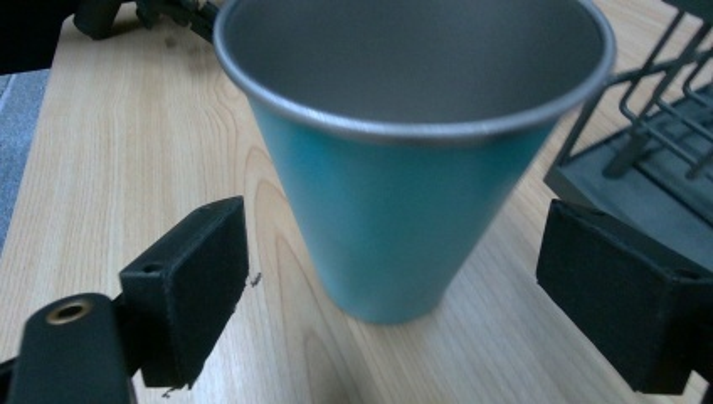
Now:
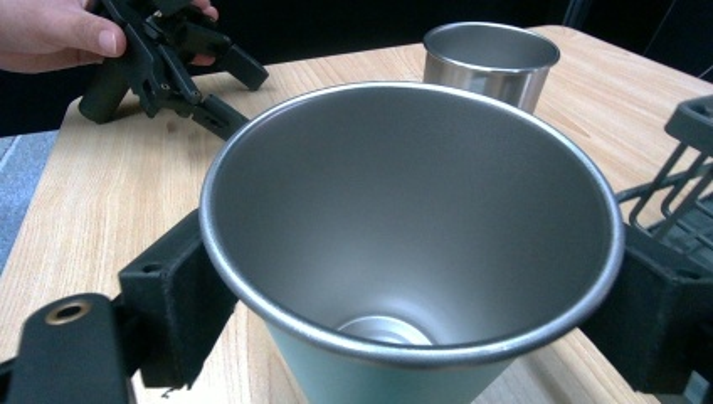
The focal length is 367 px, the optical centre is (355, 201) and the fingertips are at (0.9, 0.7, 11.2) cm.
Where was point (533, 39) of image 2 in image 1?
out of view
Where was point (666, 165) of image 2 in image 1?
[655, 47]
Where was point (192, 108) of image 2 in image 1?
[190, 16]
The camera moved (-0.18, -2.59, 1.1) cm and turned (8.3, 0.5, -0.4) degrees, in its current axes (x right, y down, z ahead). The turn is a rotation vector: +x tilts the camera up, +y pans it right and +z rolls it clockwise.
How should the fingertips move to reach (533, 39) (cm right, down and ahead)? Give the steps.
Same point in image 1: out of view, so can't triangulate
Estimated depth ≈ 22.9 cm
Right of the camera = (x − centre x) × depth / focal length = (533 − 355) × 22.9 / 367 = 11.1 cm
Down from the camera = (y − centre y) × depth / focal length = (39 − 201) × 22.9 / 367 = -10.1 cm
Offset = (right, down, depth) − fingertips = (11.1, -10.1, 22.9) − (0.9, 0.7, 11.2) = (10.2, -10.8, 11.7) cm
If I closed now, would that point be between the fingertips? no
